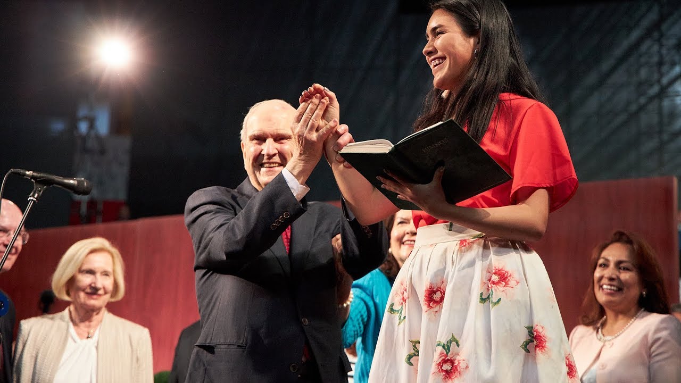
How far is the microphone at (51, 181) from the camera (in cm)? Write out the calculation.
Opposite edges: (3, 181), (92, 186)
Real size parallel to the image plane ≈ 30.6 cm
Apparent size = √((92 - 3)² + (186 - 181)²) = 89 px
Focal length ≈ 660 px
Depth = focal length · real size / apparent size = 660 · 30.6 / 89 = 226.9 cm
